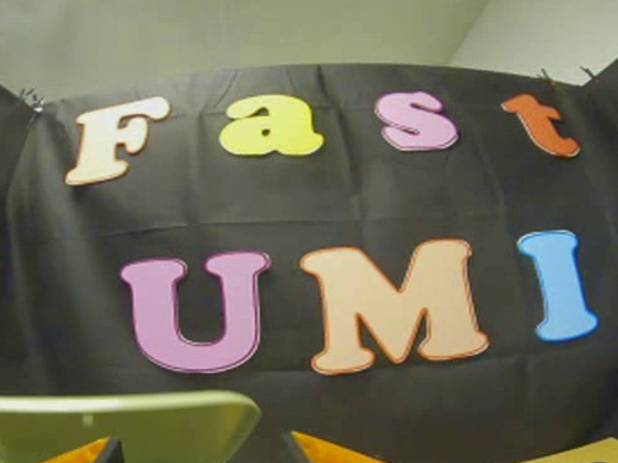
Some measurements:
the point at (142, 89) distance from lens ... 107.4 cm
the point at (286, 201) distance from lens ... 83.5 cm
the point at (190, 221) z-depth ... 80.9 cm
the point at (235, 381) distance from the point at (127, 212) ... 47.9 cm
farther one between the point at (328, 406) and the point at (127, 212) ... the point at (127, 212)
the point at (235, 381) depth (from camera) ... 71.2 cm
